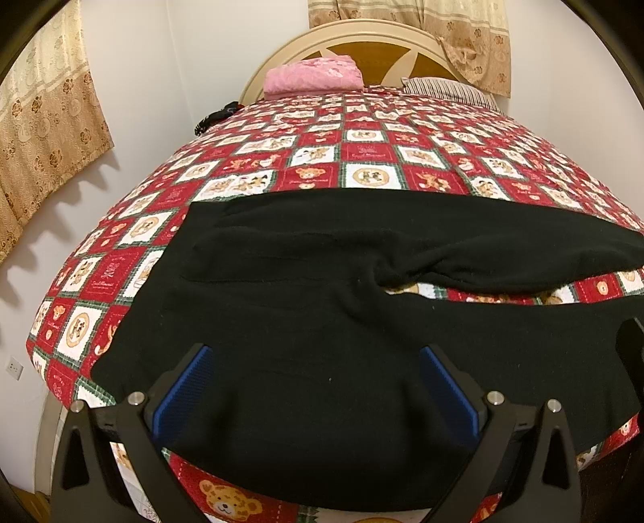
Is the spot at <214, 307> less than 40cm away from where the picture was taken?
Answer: Yes
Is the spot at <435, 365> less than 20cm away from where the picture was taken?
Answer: Yes
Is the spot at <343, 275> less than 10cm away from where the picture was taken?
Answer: No
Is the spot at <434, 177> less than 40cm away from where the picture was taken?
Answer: Yes
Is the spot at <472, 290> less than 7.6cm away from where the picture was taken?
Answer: No
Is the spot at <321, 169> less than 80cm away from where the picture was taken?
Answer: Yes
